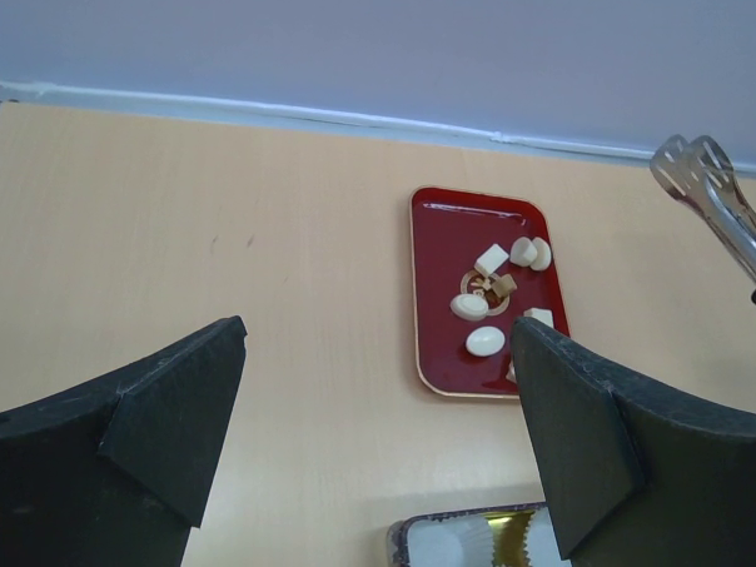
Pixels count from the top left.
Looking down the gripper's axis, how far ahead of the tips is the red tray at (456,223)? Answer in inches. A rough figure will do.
12 in forward.

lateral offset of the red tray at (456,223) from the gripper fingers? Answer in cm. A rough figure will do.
About 7 cm to the right.

